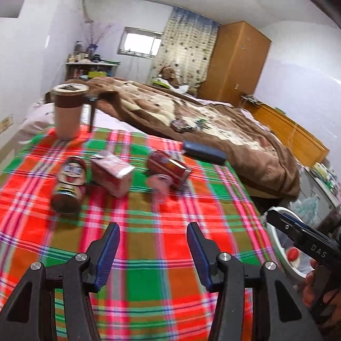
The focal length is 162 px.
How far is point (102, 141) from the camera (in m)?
0.387
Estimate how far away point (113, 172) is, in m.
0.232
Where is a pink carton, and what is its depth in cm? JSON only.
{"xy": [112, 174], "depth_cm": 23.2}
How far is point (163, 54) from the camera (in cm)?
192.4
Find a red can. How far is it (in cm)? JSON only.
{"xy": [169, 168], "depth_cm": 29.9}
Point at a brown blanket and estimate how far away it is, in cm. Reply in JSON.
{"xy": [221, 125], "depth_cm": 114.8}
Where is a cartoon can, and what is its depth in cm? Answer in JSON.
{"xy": [69, 185], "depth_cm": 19.6}
